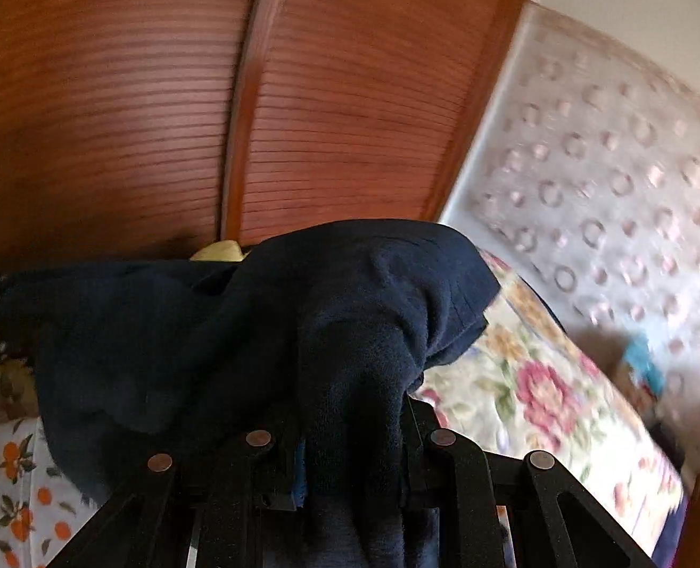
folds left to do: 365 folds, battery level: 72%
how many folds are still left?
365 folds
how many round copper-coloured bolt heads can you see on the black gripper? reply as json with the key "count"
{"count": 4}
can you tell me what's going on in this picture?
a black gripper is holding up a dark piece of fabric in front of a wooden slatted wardrobe, with flower-patterned cloth behind it.
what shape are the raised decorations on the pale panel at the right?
they're round, and many of them look like rings.
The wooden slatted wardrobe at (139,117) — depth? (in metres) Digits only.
0.5
